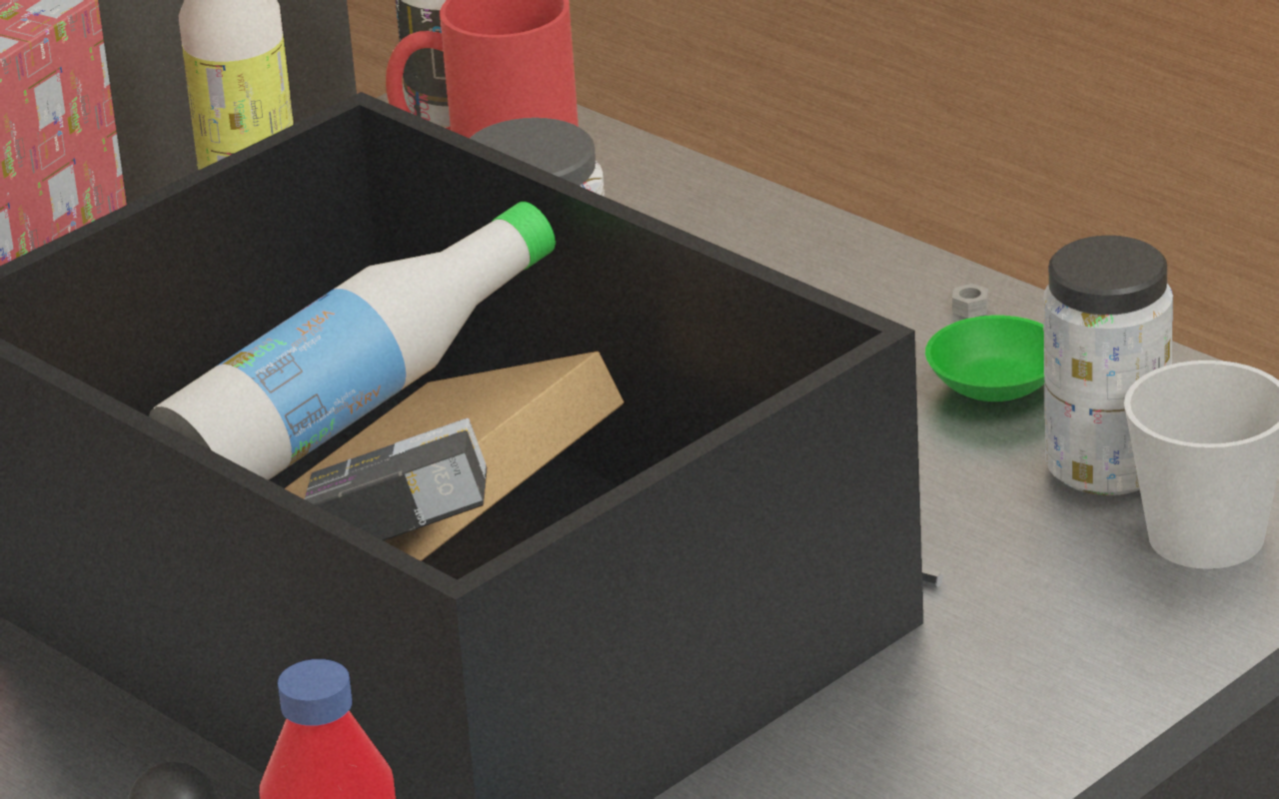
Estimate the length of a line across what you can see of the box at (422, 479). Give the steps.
Real size: about 8.0 cm
Endpoints: (330, 512), (483, 459)
Apparent size = sqrt((483 - 330)^2 + (512 - 459)^2) = 162 px
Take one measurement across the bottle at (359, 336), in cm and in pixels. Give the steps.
Real size: about 5.9 cm
Endpoints: (330, 292), (396, 392)
Apparent size = sqrt((396 - 330)^2 + (392 - 292)^2) = 120 px
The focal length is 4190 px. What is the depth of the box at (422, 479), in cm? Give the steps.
Distance = focal length * real size / apparent size = 4190 * 8.0 / 162 = 206.9 cm
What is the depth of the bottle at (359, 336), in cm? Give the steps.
Distance = focal length * real size / apparent size = 4190 * 5.9 / 120 = 206.0 cm
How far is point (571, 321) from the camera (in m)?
2.19
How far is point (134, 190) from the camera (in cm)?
266.6
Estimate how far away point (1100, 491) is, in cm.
217.8
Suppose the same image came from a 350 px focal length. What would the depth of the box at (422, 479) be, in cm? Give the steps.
Distance = focal length * real size / apparent size = 350 * 8.0 / 162 = 17.3 cm
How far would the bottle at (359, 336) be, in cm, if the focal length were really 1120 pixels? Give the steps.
Distance = focal length * real size / apparent size = 1120 * 5.9 / 120 = 55.1 cm
